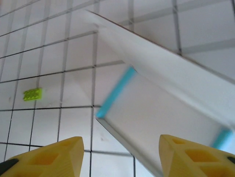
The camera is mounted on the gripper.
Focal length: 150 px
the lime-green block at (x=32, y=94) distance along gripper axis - 30.4 centimetres.
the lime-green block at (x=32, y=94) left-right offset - 25.3 centimetres to the left.
